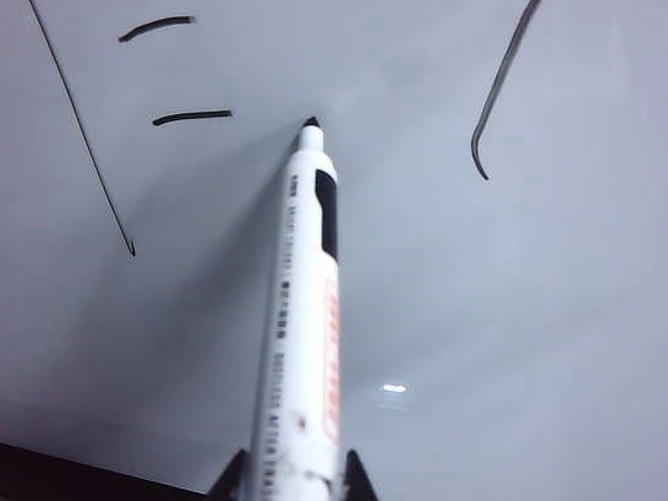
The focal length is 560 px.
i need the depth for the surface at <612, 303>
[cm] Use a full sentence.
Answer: The image puts the surface at <612, 303> at a depth of 18.4cm.
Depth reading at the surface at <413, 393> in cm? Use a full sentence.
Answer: In this image, the depth of the surface at <413, 393> is roughly 25.2cm.
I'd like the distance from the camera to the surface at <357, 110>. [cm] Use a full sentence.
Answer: Seen from the camera, the surface at <357, 110> lies at a depth of 16.2cm.
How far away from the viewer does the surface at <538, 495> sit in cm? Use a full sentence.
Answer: Relative to the camera, the surface at <538, 495> sits at a depth of 28.0cm.
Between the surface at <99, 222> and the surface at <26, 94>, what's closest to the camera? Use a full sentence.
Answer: Between the surface at <26, 94> and the surface at <99, 222>, the nearer to the camera turns out to be the surface at <26, 94>.
